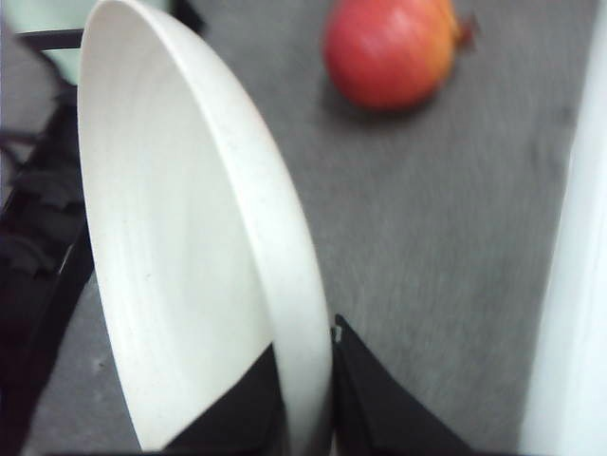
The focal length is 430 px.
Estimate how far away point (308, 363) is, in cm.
8.3
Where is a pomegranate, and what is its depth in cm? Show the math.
Pixel: (389, 51)
Opposite edges: (323, 55), (453, 55)
Span in the image = 453 − 323 = 130 px
Physical span ≈ 7.9 cm
Distance = focal length × physical span ÷ span in the image = 430 × 7.9 ÷ 130 = 26.1 cm
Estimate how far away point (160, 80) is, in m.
0.17
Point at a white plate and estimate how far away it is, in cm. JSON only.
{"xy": [210, 277], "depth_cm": 19.3}
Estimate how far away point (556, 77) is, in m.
0.26
